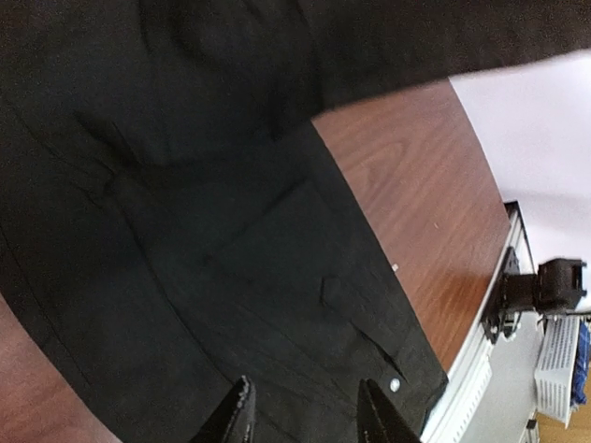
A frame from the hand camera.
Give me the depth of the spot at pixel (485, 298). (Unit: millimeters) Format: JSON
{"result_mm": 425}
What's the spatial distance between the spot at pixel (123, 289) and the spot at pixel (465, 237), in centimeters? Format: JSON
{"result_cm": 42.0}
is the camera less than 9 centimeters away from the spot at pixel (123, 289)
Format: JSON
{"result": false}
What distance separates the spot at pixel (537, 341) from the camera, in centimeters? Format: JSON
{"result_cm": 57.8}
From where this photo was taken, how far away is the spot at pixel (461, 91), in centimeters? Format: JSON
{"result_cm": 50.3}
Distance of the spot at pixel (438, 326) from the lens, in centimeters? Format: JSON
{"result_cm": 33.9}
